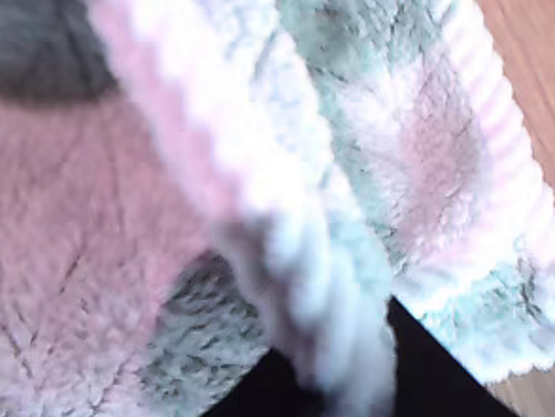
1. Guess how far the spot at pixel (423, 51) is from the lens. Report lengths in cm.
around 19.0 cm
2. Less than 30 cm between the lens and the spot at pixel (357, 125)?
yes
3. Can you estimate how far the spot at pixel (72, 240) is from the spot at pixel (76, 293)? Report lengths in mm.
around 11 mm
